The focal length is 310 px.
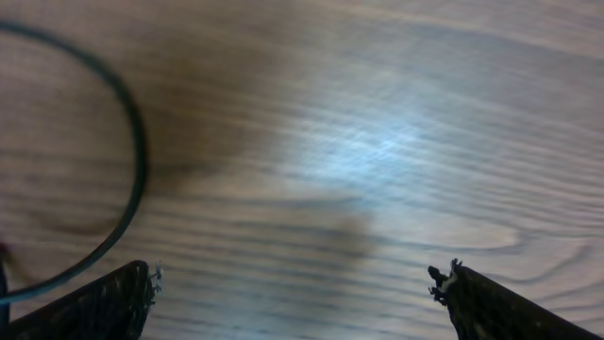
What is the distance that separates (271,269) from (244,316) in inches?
1.01

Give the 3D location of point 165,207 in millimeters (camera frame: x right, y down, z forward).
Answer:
(-61, 16, 136)

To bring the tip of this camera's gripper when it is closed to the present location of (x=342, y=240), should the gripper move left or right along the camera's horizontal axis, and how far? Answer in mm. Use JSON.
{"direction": "right", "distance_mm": 19}

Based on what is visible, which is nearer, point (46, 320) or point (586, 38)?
point (46, 320)

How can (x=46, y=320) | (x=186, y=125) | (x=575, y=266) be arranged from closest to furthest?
(x=46, y=320)
(x=186, y=125)
(x=575, y=266)

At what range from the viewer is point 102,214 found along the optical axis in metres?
0.134

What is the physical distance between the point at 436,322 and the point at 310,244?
7.6 centimetres

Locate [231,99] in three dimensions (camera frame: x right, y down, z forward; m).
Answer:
(-0.032, -0.031, 0.136)

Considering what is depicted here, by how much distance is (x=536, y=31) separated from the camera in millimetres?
145

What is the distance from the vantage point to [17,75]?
0.419ft

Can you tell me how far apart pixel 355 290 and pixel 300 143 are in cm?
7.5

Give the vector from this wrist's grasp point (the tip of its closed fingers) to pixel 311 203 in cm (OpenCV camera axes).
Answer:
(0.5, -1.9, 4.7)

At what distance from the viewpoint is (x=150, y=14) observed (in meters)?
0.130

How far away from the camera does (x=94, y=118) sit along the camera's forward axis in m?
0.131

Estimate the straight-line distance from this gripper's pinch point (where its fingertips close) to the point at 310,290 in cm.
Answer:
5.5

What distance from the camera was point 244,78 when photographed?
0.135 m

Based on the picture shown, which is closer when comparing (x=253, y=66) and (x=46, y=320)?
(x=46, y=320)

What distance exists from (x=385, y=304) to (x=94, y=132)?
0.508 ft

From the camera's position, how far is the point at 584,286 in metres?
0.157

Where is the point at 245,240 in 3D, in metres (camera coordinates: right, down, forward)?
(-0.026, 0.032, 0.141)

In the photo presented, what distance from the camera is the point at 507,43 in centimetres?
14.5

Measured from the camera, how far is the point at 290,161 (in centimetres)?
14.0

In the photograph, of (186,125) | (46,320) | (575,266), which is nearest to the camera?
(46,320)

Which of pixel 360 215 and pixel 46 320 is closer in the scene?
pixel 46 320

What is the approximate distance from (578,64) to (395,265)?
13.3 cm

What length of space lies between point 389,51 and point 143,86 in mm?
110

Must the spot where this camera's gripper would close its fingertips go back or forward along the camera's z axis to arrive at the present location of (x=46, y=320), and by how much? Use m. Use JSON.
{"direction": "back", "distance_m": 0.036}
